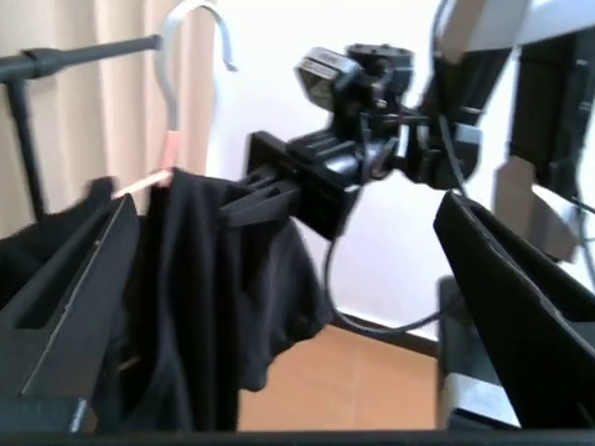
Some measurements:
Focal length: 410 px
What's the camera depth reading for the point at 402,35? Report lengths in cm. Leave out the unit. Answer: 119.3
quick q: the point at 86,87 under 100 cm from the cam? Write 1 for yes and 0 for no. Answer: 1
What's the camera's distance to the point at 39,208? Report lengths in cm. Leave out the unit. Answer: 49.3
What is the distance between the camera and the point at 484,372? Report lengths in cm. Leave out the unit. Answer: 52.6
